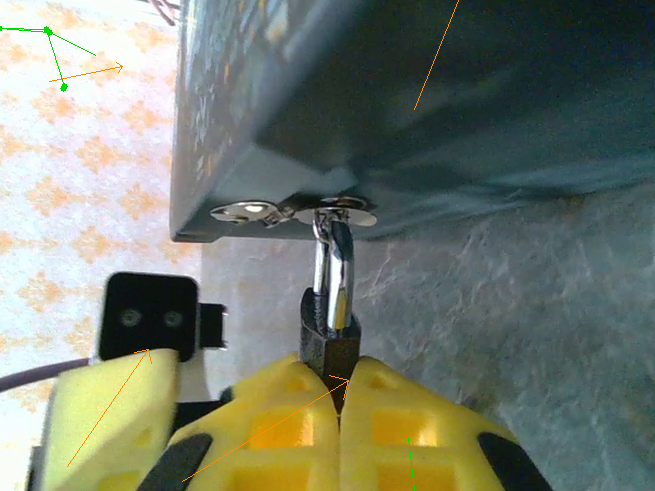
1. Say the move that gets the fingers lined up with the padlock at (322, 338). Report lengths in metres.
left by 0.004 m and up by 0.014 m
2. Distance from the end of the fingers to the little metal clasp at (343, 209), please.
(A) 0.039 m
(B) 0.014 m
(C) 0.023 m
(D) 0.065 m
A
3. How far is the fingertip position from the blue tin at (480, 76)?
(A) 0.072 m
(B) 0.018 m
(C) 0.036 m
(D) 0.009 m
A
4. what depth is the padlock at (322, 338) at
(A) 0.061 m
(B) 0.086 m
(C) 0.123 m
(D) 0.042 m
B
